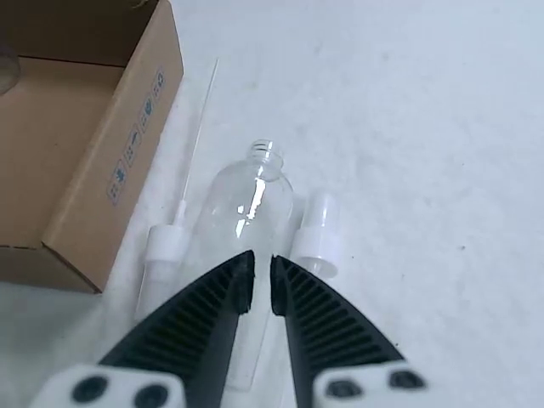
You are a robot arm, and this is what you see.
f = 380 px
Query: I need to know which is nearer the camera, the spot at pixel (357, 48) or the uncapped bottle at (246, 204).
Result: Going with the uncapped bottle at (246, 204).
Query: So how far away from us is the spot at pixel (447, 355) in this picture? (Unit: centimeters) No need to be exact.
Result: About 18 centimeters.
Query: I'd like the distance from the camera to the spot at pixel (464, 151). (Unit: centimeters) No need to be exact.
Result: The depth is 25 centimeters.
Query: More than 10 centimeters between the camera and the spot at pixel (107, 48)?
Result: yes
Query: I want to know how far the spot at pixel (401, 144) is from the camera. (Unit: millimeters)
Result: Its depth is about 249 millimeters.
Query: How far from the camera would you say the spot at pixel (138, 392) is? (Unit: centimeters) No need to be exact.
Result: The spot at pixel (138, 392) sits about 7 centimeters away.
